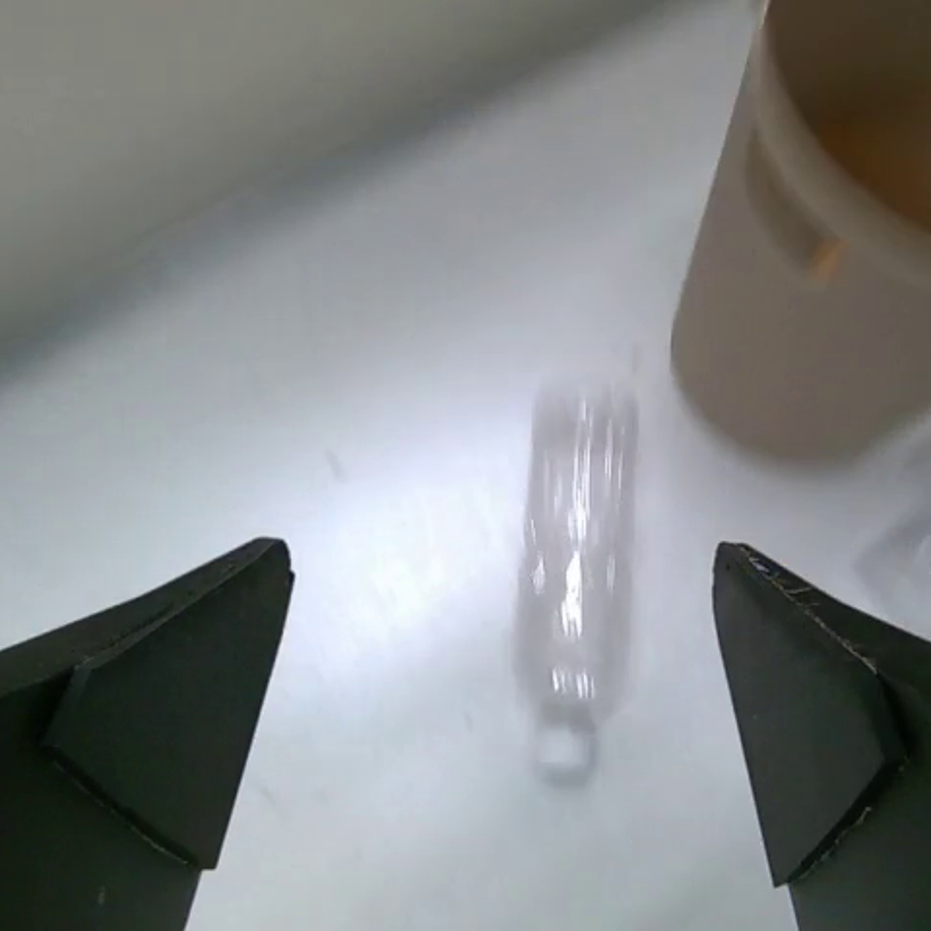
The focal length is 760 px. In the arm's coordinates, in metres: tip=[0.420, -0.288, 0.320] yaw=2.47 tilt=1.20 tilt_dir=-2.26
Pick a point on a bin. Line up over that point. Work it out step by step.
Bin: pixel (831, 371)
Spot straight below the gripper: (496, 663)
Offset right in the picture ≈ 0.153 m
Offset up in the picture ≈ 0.124 m
Picture right, in the arm's axes = (cos(yaw), sin(yaw)) = (cos(2.47), sin(2.47)) = (-0.783, 0.622)
Picture up, in the arm's axes = (-sin(yaw), cos(yaw)) = (-0.622, -0.783)
Move = offset right * picture right + offset up * picture up = 0.153 * (-0.783, 0.622) + 0.124 * (-0.622, -0.783) = (-0.197, -0.002) m
Goal = tip + move = (0.420, -0.288) + (-0.197, -0.002) = (0.223, -0.290) m
Length of the move = sqrt((-0.197)^2 + (-0.002)^2) = 0.197 m
Lined up already (within 0.02 m)? 0.197 >= 0.02, so no
